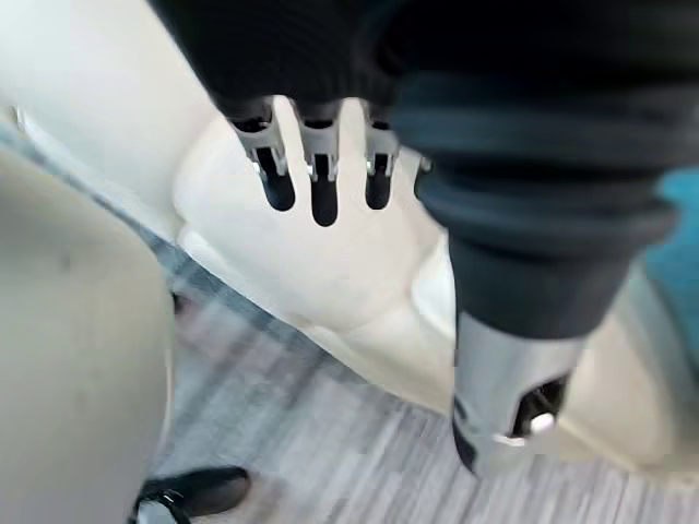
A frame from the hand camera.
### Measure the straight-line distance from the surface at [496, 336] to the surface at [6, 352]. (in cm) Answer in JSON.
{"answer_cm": 13.0}

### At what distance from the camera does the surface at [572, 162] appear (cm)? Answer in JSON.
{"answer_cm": 4.6}

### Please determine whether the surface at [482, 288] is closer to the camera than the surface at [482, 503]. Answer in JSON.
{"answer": true}

